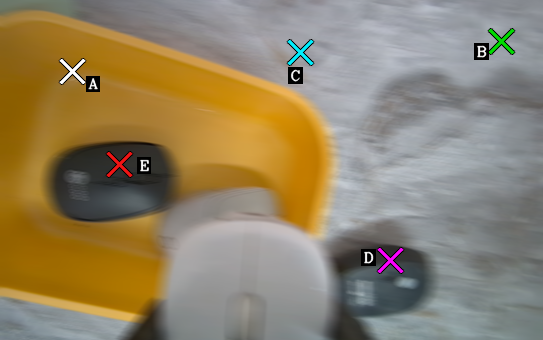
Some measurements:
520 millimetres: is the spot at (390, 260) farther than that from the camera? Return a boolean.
false
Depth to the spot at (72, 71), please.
about 181 millimetres
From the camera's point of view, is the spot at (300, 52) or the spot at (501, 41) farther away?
the spot at (501, 41)
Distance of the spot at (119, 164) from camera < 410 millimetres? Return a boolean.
true
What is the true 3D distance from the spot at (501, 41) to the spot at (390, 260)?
about 244 millimetres
